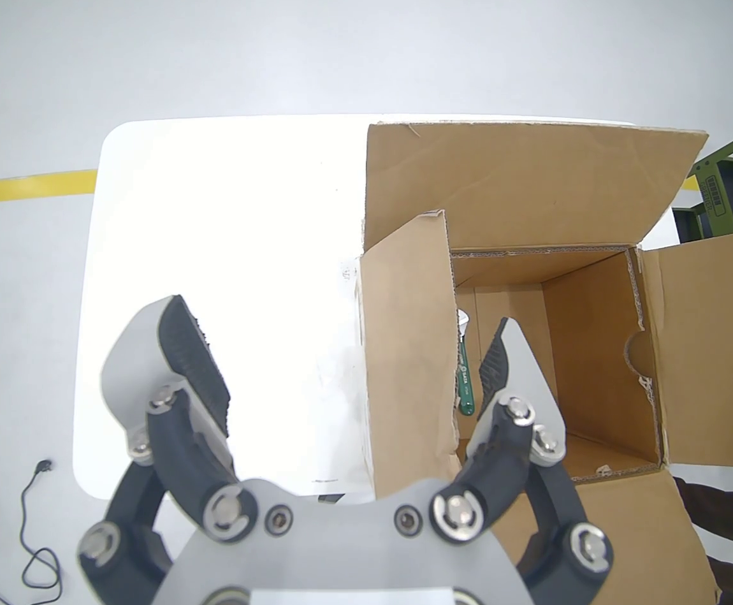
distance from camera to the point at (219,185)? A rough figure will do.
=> about 19 inches
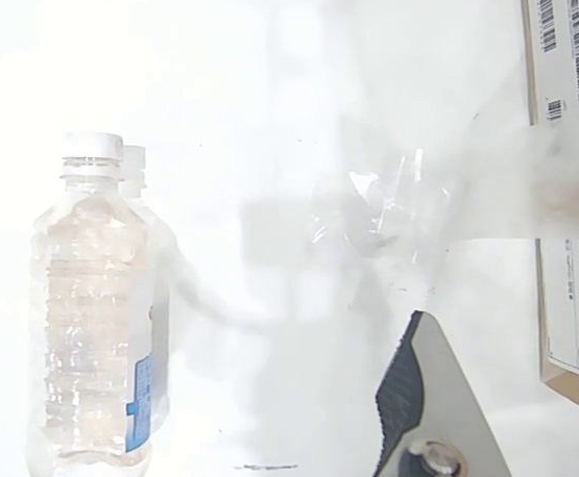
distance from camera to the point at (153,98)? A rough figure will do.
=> about 11 inches
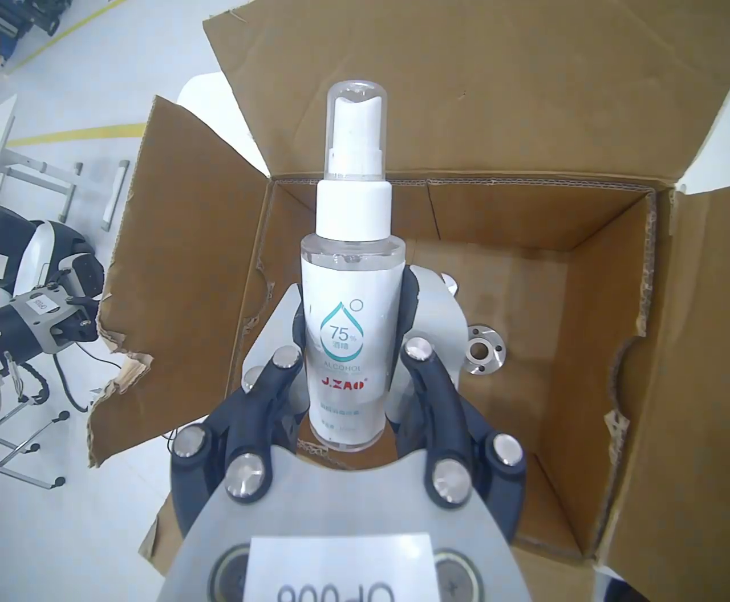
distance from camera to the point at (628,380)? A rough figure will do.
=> about 6 inches
